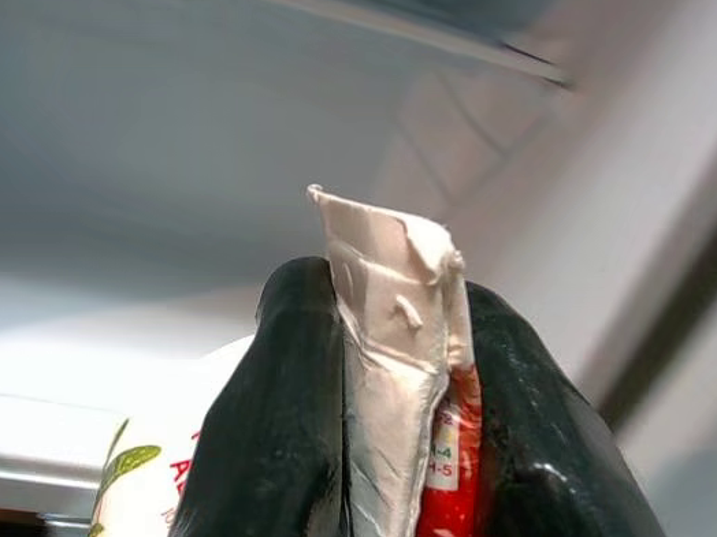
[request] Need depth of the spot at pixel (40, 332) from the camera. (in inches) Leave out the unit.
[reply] 11.3
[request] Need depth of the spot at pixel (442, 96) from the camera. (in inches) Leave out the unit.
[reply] 13.6
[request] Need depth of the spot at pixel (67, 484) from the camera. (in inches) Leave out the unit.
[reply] 8.9
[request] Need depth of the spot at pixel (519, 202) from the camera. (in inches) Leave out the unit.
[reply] 11.5
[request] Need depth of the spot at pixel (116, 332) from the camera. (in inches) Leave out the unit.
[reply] 11.9
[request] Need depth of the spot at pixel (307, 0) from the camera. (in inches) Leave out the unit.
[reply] 12.5
